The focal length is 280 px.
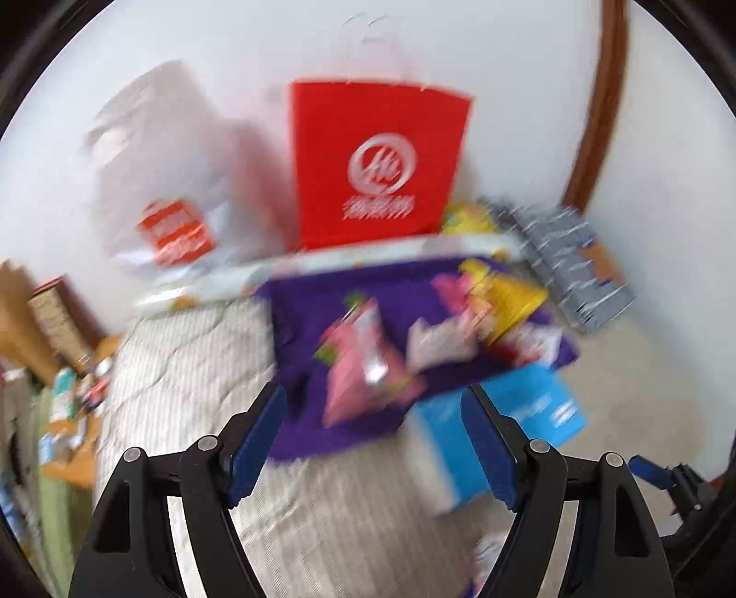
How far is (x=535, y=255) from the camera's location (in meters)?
0.43

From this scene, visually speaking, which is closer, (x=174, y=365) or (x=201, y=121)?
(x=201, y=121)

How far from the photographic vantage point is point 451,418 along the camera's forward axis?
0.20 m

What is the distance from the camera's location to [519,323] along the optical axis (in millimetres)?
254

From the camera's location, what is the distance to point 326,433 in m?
0.21

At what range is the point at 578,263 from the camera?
1.481ft

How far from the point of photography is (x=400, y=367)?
0.24m

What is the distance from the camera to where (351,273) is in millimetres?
366

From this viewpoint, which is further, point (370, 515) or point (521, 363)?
point (521, 363)

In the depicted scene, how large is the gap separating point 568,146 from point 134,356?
95.1cm

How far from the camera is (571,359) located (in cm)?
31.7

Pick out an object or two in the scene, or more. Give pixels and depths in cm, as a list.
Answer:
- red bag [377,170]: 34.8 cm
- purple cloth [322,295]: 36.0 cm

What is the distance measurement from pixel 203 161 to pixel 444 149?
0.31 metres

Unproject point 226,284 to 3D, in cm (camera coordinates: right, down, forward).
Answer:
(-18.9, -3.6, 32.7)

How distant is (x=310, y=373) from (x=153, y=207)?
0.890 feet

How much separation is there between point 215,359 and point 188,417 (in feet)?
0.26

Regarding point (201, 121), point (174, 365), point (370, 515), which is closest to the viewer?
point (370, 515)

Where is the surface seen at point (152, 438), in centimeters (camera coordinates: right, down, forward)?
(-23.2, 13.2, 20.7)
